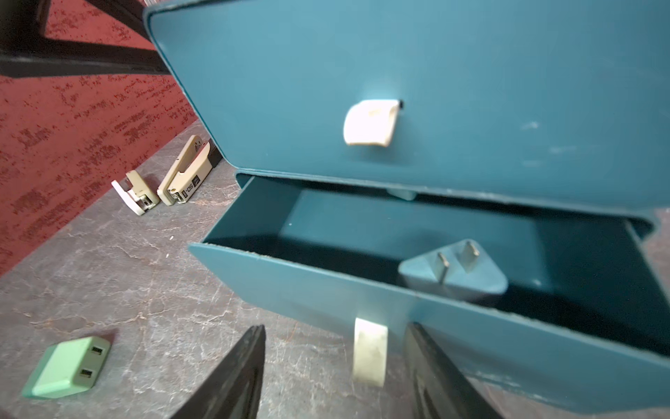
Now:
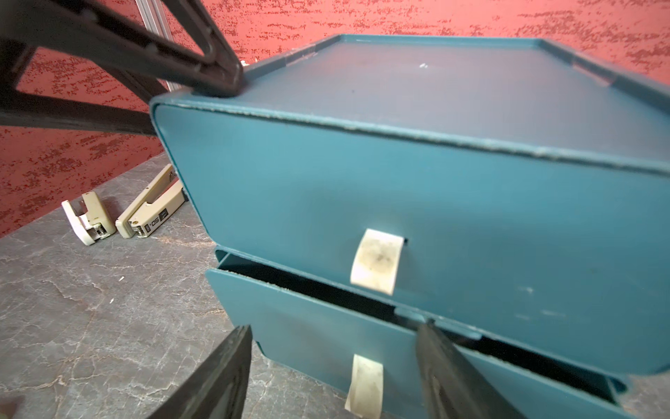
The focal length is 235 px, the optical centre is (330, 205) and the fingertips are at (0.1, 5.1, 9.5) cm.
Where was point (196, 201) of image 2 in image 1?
[210, 121]
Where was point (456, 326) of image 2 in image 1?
[468, 196]
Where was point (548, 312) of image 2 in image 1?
[556, 149]
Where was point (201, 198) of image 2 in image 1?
[209, 115]
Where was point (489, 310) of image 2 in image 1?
[494, 165]
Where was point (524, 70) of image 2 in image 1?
out of view
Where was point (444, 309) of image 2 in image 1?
[450, 179]
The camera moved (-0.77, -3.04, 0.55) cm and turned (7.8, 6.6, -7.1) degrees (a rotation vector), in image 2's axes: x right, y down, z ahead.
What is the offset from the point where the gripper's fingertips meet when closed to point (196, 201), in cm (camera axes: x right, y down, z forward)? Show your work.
Match in image 1: (210, 121)
Lens distortion: small, but non-square pixels can throw off triangulation
Estimated depth ≈ 11.1 cm
Right of the camera = (x - centre x) * depth / focal length = (196 - 330) * 11.1 / 235 = -6.3 cm
Down from the camera = (y - centre y) * depth / focal length = (201 - 205) * 11.1 / 235 = -0.2 cm
From the fingertips = (right, down, depth) - fingertips = (-6.3, -0.2, 11.1) - (0.1, 5.1, 9.5) = (-6.4, -5.3, 1.6) cm
Between the fingers? no
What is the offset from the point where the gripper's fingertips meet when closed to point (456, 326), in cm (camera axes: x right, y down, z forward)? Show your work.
Match in image 1: (468, 196)
Lens distortion: small, but non-square pixels can throw off triangulation
Estimated depth ≈ 9.7 cm
Right of the camera ≈ 5.2 cm
Down from the camera ≈ 4.7 cm
From the fingertips = (right, down, depth) - fingertips = (5.2, 4.7, 9.7) - (0.1, 5.1, 9.5) = (5.1, -0.4, 0.2) cm
Between the fingers? no
